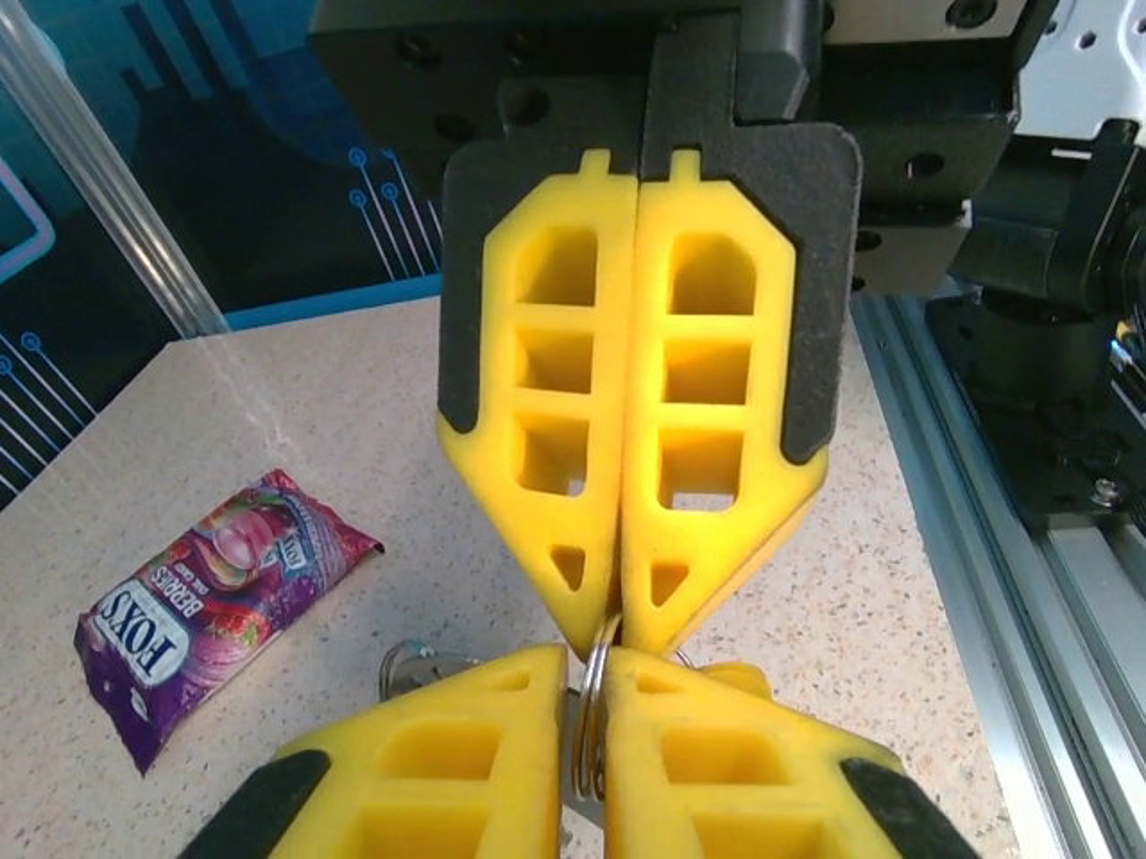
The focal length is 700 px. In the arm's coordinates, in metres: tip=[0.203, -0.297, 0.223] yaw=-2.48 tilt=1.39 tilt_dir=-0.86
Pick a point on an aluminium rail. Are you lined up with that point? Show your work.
Aluminium rail: at (1021, 537)
Spot straight below the gripper: (582, 684)
Error right in the image ≈ 0.161 m
Error up in the image ≈ 0.180 m
Image right, in the arm's axes = (cos(yaw), sin(yaw)) = (cos(-2.48), sin(-2.48)) = (-0.789, -0.614)
Image up, in the arm's axes = (-sin(yaw), cos(yaw)) = (0.614, -0.789)
Move = error right * image right + error up * image up = 0.161 * (-0.789, -0.614) + 0.180 * (0.614, -0.789) = (-0.017, -0.241) m
Target = tip + move = (0.203, -0.297) + (-0.017, -0.241) = (0.186, -0.538) m
Distance to move = sqrt((-0.017)^2 + (-0.241)^2) = 0.242 m
Lined up (within 0.02 m)? 0.242 >= 0.02, so no
